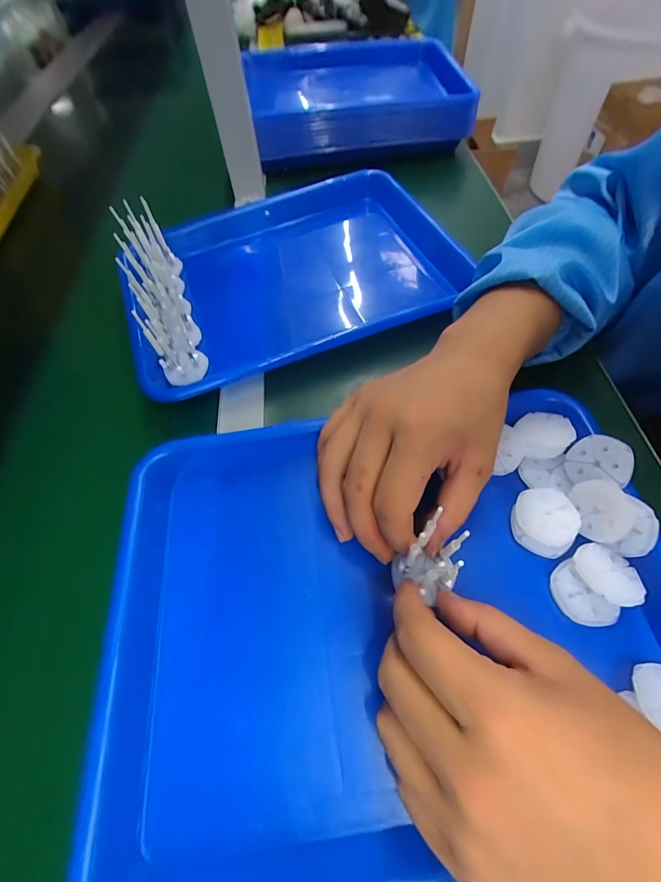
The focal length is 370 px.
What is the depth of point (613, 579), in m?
0.217
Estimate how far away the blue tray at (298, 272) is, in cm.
38.9
